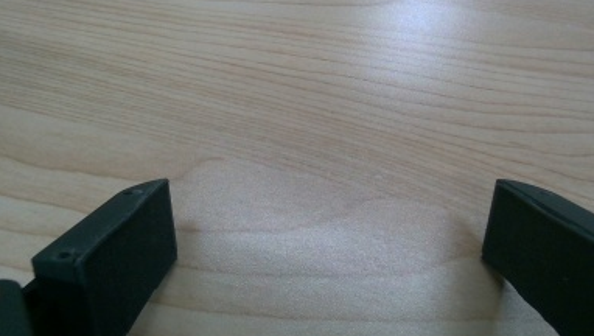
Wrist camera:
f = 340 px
Which is at less depth: the point at (523, 215) or the point at (545, 94)? Answer: the point at (523, 215)
Which is closest to the camera between the point at (50, 266) and the point at (111, 100)? Answer: the point at (50, 266)
What's the distance from my viewpoint to the point at (61, 92) in cm? Round it. Answer: roughly 13 centimeters
distance from camera to the point at (384, 143) in cm? Round it. Answer: roughly 12 centimeters
What is the distance between the point at (50, 266) and the point at (545, 94), measured point to point in cm? Round it. Answer: roughly 16 centimeters
What's the depth to the point at (375, 231) in cm? Round it. Answer: roughly 10 centimeters
